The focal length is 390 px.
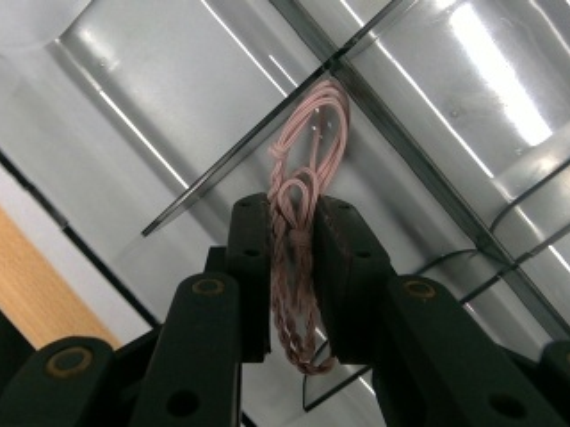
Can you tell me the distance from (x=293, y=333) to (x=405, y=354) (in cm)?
3.8

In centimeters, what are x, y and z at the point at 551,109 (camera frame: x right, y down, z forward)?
(6.7, -2.6, 10.2)

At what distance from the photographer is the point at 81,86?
4.20 inches

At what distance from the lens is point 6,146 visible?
11.2 centimetres

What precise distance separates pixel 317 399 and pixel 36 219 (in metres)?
0.105

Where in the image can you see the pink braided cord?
(301, 241)

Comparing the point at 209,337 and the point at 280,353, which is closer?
the point at 209,337

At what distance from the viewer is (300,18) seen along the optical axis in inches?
3.82

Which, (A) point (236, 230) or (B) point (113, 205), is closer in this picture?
(A) point (236, 230)

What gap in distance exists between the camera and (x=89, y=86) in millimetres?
106

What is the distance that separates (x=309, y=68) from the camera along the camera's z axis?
0.102 metres

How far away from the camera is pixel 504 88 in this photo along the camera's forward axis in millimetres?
101

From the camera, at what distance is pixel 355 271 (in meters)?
0.072

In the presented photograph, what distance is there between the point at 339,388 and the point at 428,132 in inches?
3.17

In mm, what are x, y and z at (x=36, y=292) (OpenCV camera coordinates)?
(-95, 30, 141)

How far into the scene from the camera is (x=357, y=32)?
99 millimetres

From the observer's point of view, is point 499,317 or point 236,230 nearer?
point 236,230

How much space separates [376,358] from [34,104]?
0.114 m
